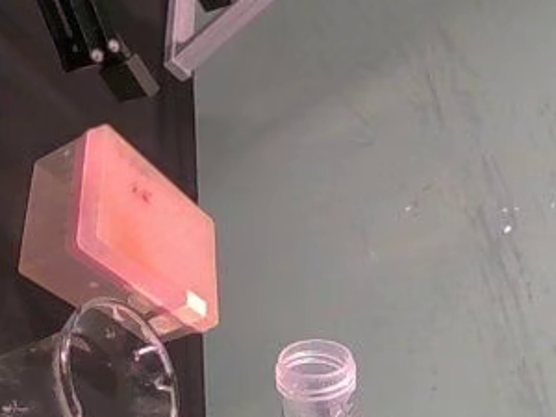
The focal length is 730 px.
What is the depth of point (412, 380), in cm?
80.5
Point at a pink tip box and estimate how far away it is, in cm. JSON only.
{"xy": [113, 230], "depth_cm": 38.4}
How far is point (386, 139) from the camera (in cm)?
99.1
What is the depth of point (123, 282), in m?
0.395
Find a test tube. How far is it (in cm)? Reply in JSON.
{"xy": [315, 369], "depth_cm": 15.1}
